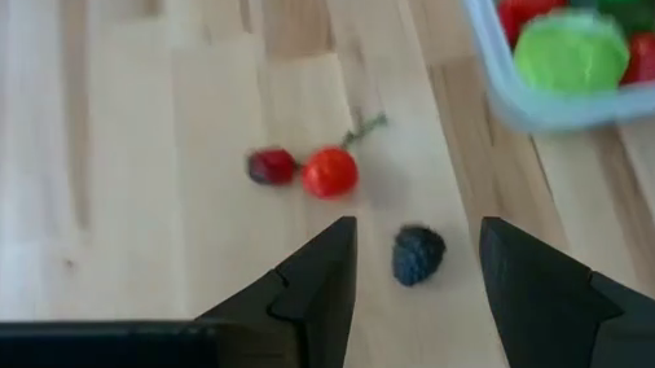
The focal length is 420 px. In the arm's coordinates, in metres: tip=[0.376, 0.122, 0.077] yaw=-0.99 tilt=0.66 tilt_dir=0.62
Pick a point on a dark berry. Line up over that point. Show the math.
Dark berry: at (418, 254)
Going straight down, the gripper lands at: (419, 261)
Error right in the image: about -0.001 m
Error up in the image: about 0.003 m
Image right, in the arm's axes = (cos(yaw), sin(yaw)) = (cos(-0.99), sin(-0.99)) = (0.549, -0.836)
Image up, in the arm's axes = (-sin(yaw), cos(yaw)) = (0.836, 0.549)
Move = error right * image right + error up * image up = -0.001 * (0.549, -0.836) + 0.003 * (0.836, 0.549) = (0.002, 0.002) m
New position = tip + move = (0.376, 0.122) + (0.002, 0.002) = (0.378, 0.124) m
Distance to move = sqrt(0.002^2 + 0.002^2) = 0.003 m
Already lined up (within 0.02 m)? 0.003 < 0.02, so yes
